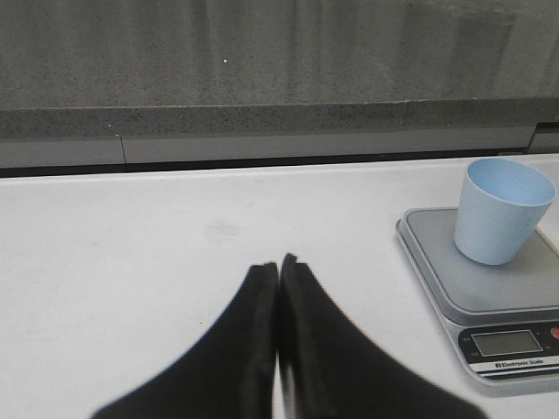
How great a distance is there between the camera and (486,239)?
415 mm

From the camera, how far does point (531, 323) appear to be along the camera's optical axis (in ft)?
1.325

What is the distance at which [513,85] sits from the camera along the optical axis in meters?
0.648

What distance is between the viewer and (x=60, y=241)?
0.491 metres

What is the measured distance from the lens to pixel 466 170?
41.4cm

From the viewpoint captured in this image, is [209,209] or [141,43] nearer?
[209,209]

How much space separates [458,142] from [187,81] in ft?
1.319

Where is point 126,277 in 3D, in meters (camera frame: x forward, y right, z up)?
(0.455, -0.153, -0.068)

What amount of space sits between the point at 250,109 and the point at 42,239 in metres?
0.281

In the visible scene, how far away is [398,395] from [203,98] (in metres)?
0.548

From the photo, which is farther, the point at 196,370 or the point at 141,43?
the point at 141,43

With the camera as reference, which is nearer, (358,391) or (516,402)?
(358,391)

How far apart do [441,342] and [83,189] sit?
445 mm

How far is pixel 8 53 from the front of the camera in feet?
2.180

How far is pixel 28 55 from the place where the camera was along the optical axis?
2.170ft

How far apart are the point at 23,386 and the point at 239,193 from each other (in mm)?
304

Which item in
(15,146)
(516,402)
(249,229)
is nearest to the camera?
(516,402)

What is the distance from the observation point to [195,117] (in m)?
0.562

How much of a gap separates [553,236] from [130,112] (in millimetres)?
521

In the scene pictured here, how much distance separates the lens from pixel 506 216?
38.8 centimetres

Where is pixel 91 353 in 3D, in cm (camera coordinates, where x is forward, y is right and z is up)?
(38.5, -15.8, -12.0)

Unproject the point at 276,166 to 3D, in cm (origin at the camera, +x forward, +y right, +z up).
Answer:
(64.1, -0.4, 6.2)

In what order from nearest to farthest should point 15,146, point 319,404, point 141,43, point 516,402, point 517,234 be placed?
point 319,404 → point 516,402 → point 517,234 → point 15,146 → point 141,43
